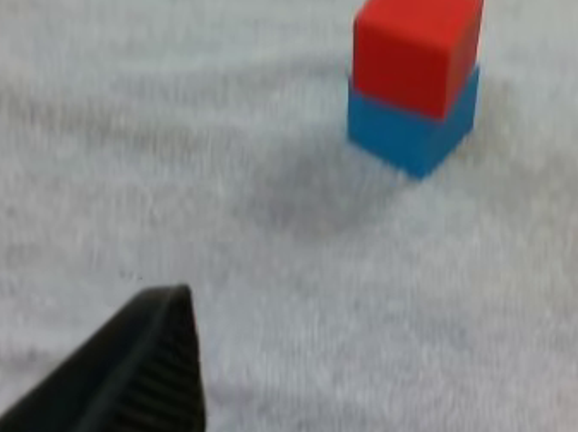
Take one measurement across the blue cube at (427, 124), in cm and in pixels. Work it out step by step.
Actual span: about 5.4 cm
Edges: (348, 136), (472, 118)
Apparent span = sqrt((472 - 348)^2 + (136 - 118)^2) = 125 px
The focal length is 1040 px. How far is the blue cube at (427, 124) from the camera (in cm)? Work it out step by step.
Depth = focal length * actual span / apparent span = 1040 * 5.4 / 125 = 44.9 cm
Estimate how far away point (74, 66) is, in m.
0.489
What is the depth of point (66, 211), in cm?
42.8
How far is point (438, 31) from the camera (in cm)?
39.3
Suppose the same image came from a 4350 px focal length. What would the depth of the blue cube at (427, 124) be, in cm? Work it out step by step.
Depth = focal length * actual span / apparent span = 4350 * 5.4 / 125 = 187.9 cm
